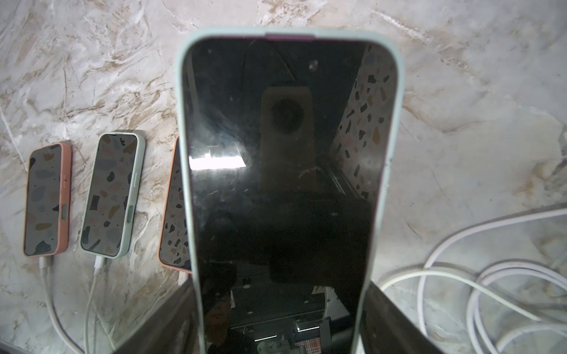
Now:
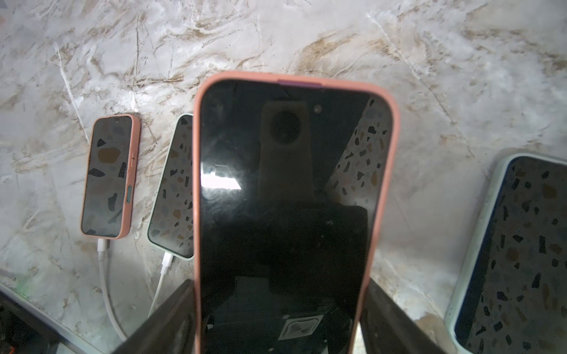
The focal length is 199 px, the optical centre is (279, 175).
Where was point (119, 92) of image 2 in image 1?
[52, 125]
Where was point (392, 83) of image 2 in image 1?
hidden
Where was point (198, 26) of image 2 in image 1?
[113, 58]
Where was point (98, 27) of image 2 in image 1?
[31, 72]
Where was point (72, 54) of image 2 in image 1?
[10, 99]
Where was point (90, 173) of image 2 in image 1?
[29, 198]
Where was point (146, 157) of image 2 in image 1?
[78, 177]
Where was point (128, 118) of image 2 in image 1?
[59, 145]
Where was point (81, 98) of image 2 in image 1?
[20, 136]
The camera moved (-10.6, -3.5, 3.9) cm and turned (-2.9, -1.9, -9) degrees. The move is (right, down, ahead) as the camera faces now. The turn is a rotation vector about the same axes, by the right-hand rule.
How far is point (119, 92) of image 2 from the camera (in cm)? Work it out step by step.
Same point in image 1: (52, 125)
Lens distortion: small
With the camera's turn undone = (52, 125) rotated by (2.9, 1.9, 9) degrees = (74, 82)
Shift in x = 74 − 119 = -45 px
Pixels from centre = 74 − 279 = -205 px
Depth = (focal length × move right − pixels from centre × move ahead) ÷ shift = (199 × (-10.6) − (-205) × 3.9) ÷ (-45) = (-2109.4 − (-799.5)) ÷ (-45) = -1309.9 ÷ (-45) = 29.1 cm
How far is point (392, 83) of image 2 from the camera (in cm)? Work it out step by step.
Same point in image 1: hidden, so can't triangulate
Depth by eye ≈ 19.3 cm
